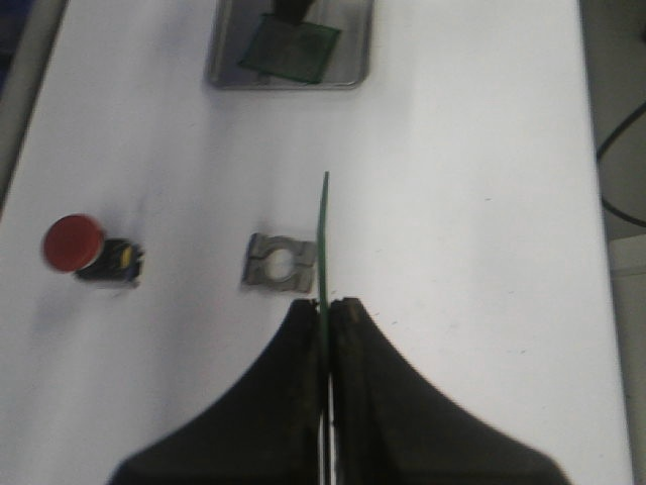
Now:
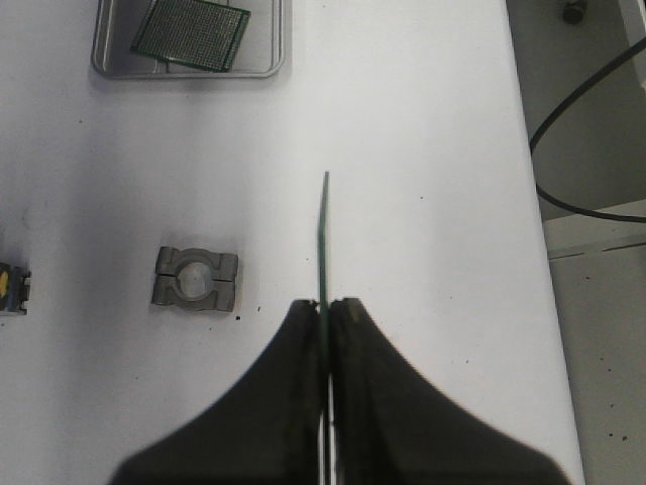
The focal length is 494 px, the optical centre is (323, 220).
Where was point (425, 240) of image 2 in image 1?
[491, 242]
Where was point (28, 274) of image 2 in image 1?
[142, 252]
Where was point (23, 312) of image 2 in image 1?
[136, 285]
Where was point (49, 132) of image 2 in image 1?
[166, 133]
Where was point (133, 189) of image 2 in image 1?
[232, 183]
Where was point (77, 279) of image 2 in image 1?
[182, 257]
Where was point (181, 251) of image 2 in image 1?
[269, 238]
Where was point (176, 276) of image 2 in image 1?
[264, 259]
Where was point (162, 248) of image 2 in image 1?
[254, 234]
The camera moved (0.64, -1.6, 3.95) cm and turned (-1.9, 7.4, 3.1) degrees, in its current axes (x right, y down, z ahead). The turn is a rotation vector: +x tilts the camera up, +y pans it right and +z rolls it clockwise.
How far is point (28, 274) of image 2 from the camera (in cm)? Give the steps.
Same point in image 1: (142, 252)
Lens distortion: small
Corrected for the turn = (142, 252) rotated by (1.9, -7.4, -3.1) degrees = (68, 249)
Shift in x = 68 - 28 = 40 px
Pixels from centre = 68 - 323 = -255 px
Depth = (focal length * move right - pixels from centre * move ahead) / shift = (494 * 0.64 - (-255) * 3.95) / 40 = (316.16 - (-1007.25)) / 40 = 1323.41 / 40 = 33.1 cm
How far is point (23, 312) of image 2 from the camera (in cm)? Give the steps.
Same point in image 1: (136, 285)
Lens distortion: small
Corrected for the turn = (136, 285) rotated by (1.9, -7.4, -3.1) degrees = (64, 284)
Shift in x = 64 - 23 = 41 px
Pixels from centre = 64 - 323 = -259 px
Depth = (focal length * move right - pixels from centre * move ahead) / shift = (494 * 0.64 - (-259) * 3.95) / 41 = (316.16 - (-1023.05)) / 41 = 1339.21 / 41 = 32.7 cm
